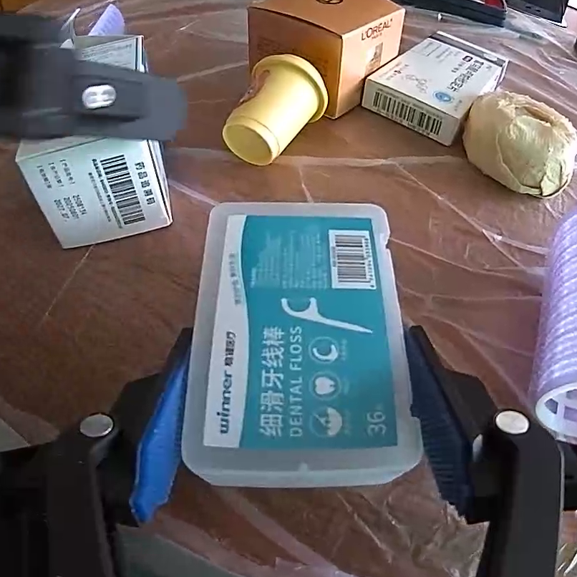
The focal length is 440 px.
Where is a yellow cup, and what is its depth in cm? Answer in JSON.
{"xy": [276, 111], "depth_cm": 16.7}
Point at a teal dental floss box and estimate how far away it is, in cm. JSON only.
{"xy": [305, 326], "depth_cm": 10.5}
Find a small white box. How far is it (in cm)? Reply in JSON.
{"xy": [434, 86], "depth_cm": 20.0}
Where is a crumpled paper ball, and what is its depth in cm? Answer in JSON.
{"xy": [520, 143], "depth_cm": 16.4}
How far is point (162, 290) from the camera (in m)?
0.139
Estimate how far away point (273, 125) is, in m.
0.165
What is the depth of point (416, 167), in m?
0.184
